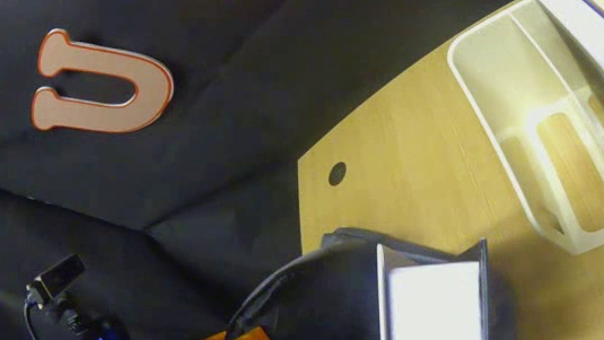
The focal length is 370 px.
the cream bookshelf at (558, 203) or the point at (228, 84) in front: cream bookshelf at (558, 203)
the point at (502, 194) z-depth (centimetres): 41.2
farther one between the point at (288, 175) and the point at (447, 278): point at (288, 175)
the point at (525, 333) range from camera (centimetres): 31.4
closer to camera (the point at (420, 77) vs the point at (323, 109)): point at (420, 77)
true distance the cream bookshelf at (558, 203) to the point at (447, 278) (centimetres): 32.9
